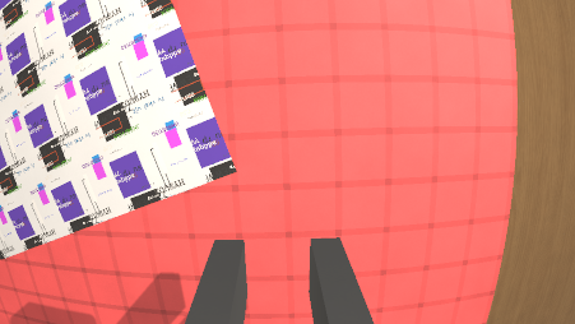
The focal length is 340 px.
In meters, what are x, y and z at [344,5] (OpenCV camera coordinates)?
(0.030, -0.080, 0.161)

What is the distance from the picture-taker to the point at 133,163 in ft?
0.579

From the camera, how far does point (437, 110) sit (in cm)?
17.0

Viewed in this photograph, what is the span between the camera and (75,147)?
6.88 inches

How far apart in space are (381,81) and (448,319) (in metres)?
0.160

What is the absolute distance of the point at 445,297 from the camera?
0.627 feet

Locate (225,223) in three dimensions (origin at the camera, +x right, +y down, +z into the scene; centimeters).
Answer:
(-3.4, 3.4, 18.2)

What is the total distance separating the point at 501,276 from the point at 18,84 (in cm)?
134.0

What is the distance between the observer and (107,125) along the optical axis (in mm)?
172

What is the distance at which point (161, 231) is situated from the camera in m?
0.184

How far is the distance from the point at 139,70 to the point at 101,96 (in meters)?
0.028

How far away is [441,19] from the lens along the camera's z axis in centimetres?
16.1

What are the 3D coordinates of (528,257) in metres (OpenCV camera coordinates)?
(0.881, 0.342, 0.994)

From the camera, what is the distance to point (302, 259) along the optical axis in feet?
0.610

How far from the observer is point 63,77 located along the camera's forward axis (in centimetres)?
16.7

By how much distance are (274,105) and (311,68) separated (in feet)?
0.087
